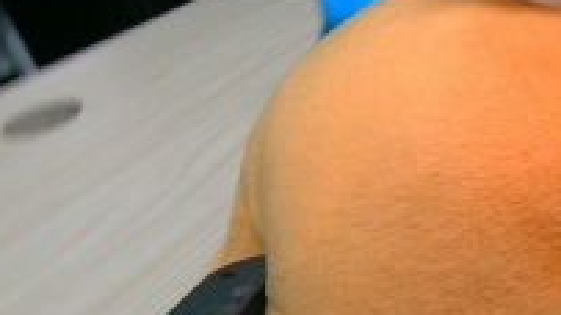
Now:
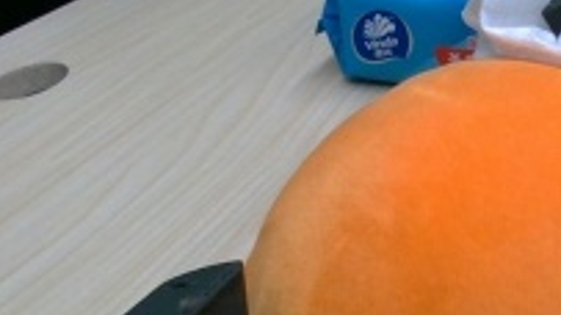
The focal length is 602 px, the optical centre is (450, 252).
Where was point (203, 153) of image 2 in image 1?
[188, 191]
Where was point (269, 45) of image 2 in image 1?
[275, 83]
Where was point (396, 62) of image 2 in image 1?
hidden
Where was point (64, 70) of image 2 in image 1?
[78, 108]
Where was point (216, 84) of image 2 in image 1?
[217, 121]
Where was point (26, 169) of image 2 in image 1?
[18, 205]
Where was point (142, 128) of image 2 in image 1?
[136, 165]
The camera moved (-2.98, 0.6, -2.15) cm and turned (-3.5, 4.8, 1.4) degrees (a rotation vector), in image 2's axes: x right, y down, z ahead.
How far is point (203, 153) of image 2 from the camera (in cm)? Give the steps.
Same point in image 1: (188, 191)
Lens distortion: small
With the camera's turn undone = (188, 191) rotated by (3.5, -4.8, -1.4) degrees = (121, 158)
Disparity in x = 121 − 203 = -82 px
Pixels from centre = 121 − 450 = -329 px
Depth = (focal length × move right − pixels from centre × move ahead) / disparity = (602 × (-2.98) − (-329) × (-2.15)) / (-82) = (-1793.96 − 707.35) / (-82) = -2501.31 / (-82) = 30.5 cm
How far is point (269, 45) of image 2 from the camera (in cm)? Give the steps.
Same point in image 1: (275, 83)
Lens distortion: small
With the camera's turn undone = (275, 83) rotated by (3.5, -4.8, -1.4) degrees = (210, 42)
Disparity in x = 210 − 269 = -59 px
Pixels from centre = 210 − 450 = -240 px
Depth = (focal length × move right − pixels from centre × move ahead) / disparity = (602 × (-2.98) − (-240) × (-2.15)) / (-59) = (-1793.96 − 516) / (-59) = -2309.96 / (-59) = 39.2 cm
